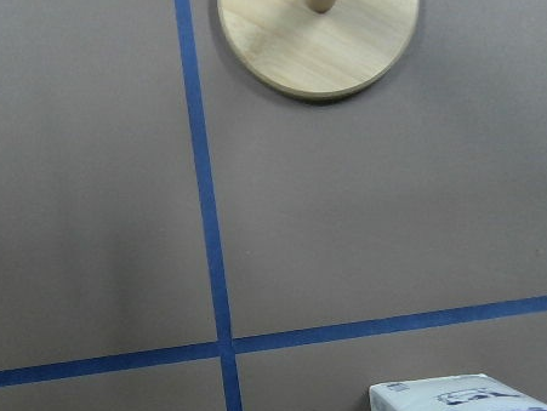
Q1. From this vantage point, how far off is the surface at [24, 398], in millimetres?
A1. 331 millimetres

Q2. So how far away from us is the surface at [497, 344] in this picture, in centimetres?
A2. 36.0 centimetres

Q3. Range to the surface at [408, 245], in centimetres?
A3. 36.0 centimetres

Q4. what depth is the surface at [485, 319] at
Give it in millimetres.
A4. 361 millimetres

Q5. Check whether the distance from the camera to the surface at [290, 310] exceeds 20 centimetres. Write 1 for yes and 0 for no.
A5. 1

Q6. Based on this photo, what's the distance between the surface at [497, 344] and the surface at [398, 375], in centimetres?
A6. 6.6 centimetres

